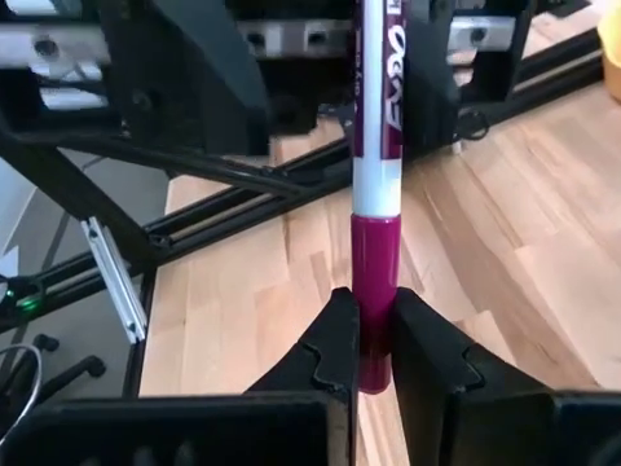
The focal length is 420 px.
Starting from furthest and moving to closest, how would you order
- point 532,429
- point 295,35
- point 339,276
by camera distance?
1. point 339,276
2. point 295,35
3. point 532,429

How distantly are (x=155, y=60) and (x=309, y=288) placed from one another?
34.7 centimetres

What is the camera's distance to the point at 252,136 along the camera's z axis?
0.265 ft

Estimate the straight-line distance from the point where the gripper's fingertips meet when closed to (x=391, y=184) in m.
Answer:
0.04

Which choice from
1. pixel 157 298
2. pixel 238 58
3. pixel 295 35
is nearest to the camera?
pixel 238 58

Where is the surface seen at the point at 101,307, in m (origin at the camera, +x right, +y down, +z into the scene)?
(-0.980, 0.351, 2.024)

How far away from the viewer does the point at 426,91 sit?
0.270ft

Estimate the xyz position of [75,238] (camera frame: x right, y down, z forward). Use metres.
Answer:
(-1.383, 0.035, 2.551)

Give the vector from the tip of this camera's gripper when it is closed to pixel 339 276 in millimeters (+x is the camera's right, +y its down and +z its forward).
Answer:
(14, 27, 333)

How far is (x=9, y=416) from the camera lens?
1613 mm

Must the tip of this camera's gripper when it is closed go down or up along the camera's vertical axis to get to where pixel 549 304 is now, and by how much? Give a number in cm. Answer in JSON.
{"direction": "down", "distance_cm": 4.0}

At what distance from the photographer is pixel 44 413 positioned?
3.7 cm

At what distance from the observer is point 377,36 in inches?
3.25

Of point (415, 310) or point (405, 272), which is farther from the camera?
point (405, 272)

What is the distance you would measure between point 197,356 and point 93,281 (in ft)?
0.78

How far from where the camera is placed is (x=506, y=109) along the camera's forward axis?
0.48 metres

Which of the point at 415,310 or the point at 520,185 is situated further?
the point at 520,185

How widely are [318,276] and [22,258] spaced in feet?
9.29

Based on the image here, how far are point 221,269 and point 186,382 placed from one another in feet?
0.46

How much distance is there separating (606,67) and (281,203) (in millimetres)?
392

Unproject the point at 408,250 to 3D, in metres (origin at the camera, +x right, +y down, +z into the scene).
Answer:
(0.101, 0.018, 0.427)

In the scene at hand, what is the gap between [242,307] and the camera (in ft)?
1.54

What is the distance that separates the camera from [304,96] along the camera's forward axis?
0.16 m

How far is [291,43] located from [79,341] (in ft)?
7.00

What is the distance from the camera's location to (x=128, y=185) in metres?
2.09

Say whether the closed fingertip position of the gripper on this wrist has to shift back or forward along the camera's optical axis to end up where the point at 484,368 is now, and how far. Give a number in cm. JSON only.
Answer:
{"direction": "back", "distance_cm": 4.5}
